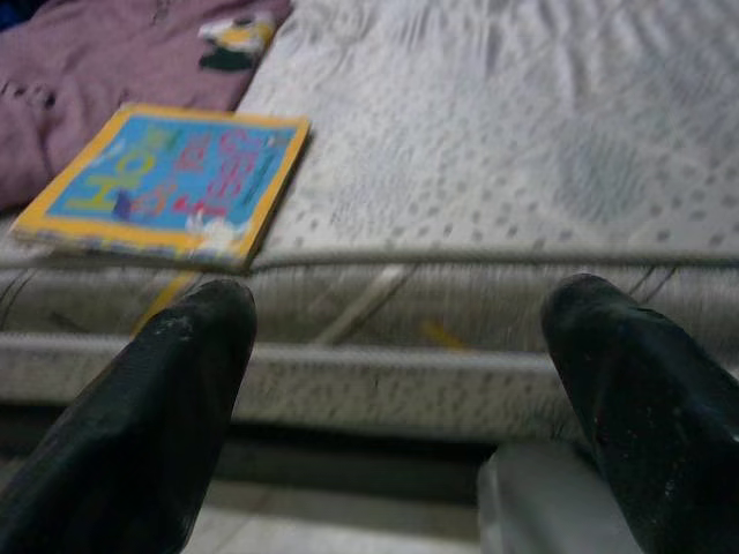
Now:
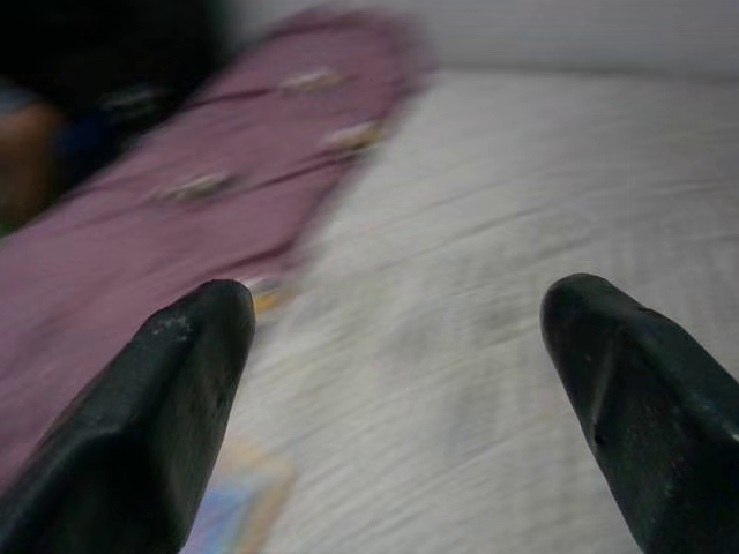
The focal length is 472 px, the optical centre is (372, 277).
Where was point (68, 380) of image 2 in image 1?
[104, 88]
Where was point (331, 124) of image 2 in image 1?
out of view
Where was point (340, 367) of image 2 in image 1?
[354, 51]
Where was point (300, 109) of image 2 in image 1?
out of view
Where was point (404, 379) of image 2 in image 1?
[416, 44]
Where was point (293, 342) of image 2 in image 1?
[305, 48]
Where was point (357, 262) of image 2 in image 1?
out of view
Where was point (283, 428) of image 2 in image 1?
[313, 93]
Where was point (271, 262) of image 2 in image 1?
[267, 0]
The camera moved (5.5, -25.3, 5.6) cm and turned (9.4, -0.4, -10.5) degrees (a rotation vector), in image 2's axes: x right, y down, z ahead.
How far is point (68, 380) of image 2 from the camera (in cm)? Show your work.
Same point in image 1: (104, 88)
Lens distortion: small
With the camera's turn undone = (104, 88) rotated by (-9.4, 0.4, 10.5) degrees = (153, 131)
Disparity in y = 131 - 380 = -249 px
Pixels from centre = 131 - 277 = -146 px
Depth = (focal length * move down - pixels from centre * move ahead) / disparity = (472 * (-25.3) - (-146) * 5.6) / (-249) = (-11941.6 - (-817.6)) / (-249) = -11124 / (-249) = 44.7 cm
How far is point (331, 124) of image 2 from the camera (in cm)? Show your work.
Same point in image 1: out of view, so can't triangulate
Depth by eye ~ 88.5 cm
